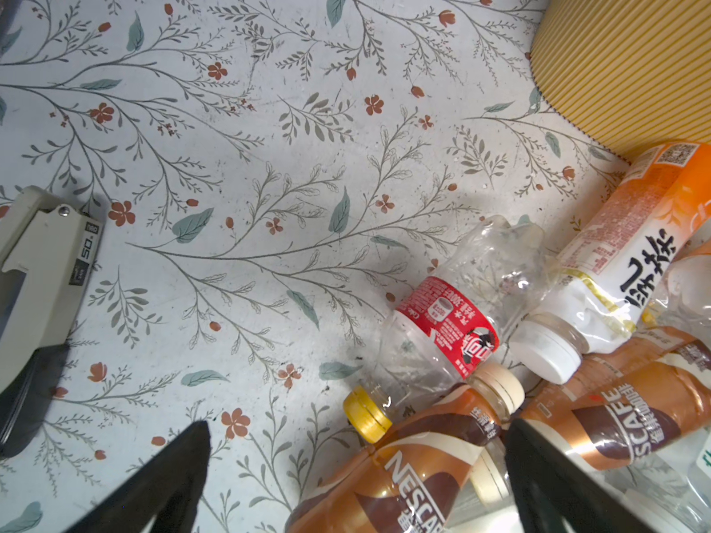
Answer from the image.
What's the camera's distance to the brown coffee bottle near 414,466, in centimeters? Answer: 16.7 cm
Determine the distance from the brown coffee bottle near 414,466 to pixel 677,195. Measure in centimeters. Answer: 23.9 cm
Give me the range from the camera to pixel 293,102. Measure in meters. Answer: 0.242 m
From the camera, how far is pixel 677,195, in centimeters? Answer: 20.0 cm
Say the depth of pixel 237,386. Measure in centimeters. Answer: 21.1 cm
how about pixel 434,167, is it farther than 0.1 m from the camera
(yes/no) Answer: yes
